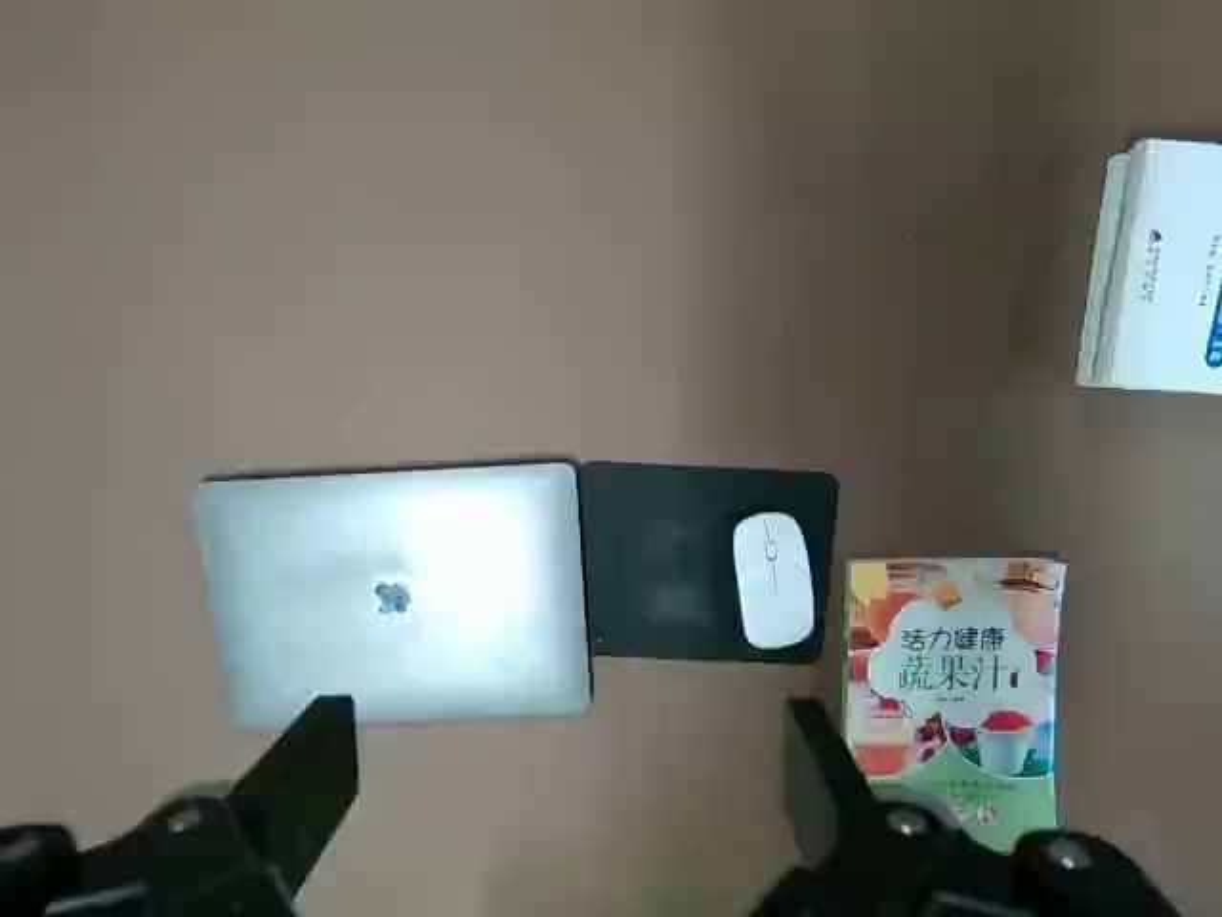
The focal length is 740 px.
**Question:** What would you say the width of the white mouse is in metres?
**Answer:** 0.057 metres

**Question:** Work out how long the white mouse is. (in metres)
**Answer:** 0.112 metres

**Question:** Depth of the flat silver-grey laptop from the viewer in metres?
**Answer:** 0.600 metres

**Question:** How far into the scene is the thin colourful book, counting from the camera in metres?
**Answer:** 0.607 metres

